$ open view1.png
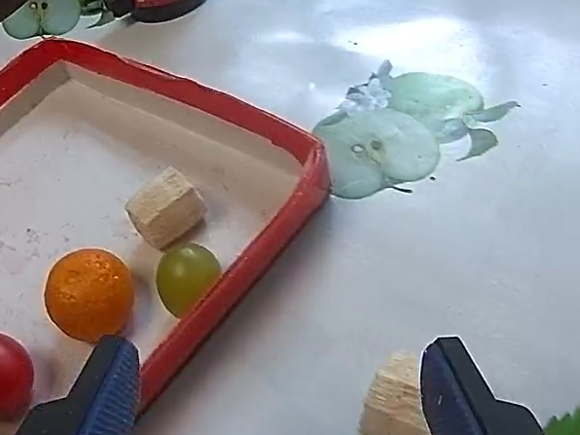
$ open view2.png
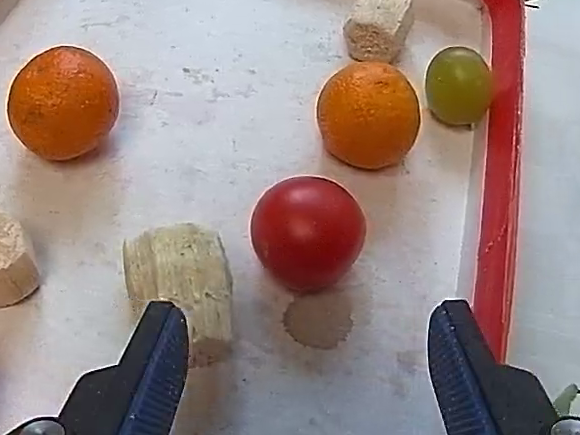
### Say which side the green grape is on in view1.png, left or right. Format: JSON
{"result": "left"}

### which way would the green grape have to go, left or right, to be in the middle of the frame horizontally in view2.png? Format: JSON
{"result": "left"}

